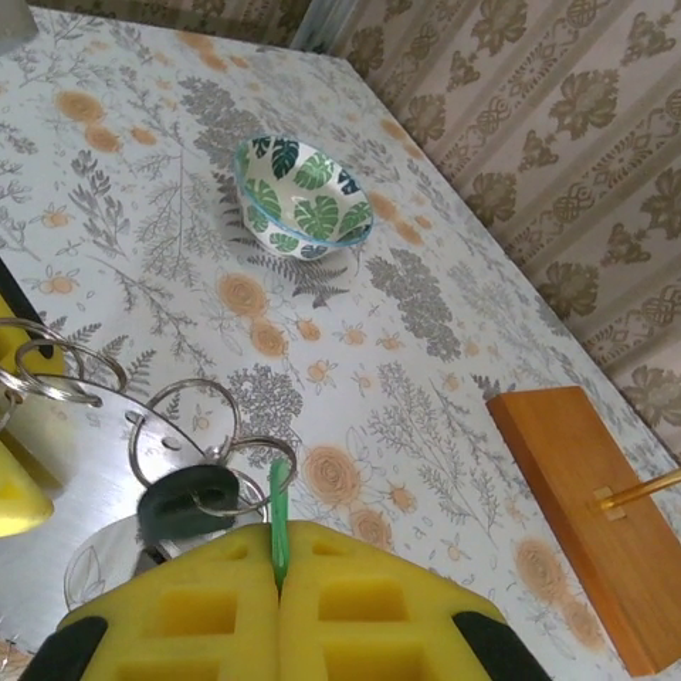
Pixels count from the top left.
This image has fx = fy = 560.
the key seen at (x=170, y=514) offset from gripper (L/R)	Left 23 mm
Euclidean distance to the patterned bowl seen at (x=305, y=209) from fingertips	424 mm
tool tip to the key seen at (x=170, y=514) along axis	25 mm
